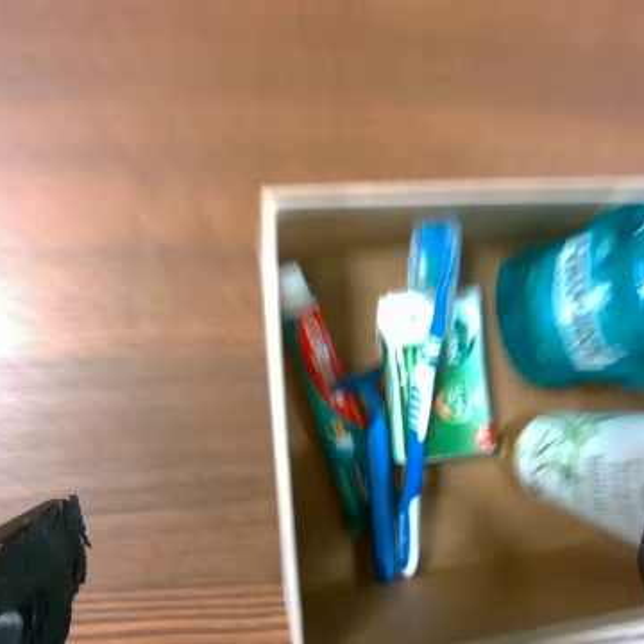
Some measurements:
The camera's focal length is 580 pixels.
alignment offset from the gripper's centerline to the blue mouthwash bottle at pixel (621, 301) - right by 104 mm; down by 23 mm
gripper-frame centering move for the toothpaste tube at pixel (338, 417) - left by 14 mm; down by 108 mm
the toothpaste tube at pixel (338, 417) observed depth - 308 mm
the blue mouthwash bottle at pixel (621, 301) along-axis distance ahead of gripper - 144 mm
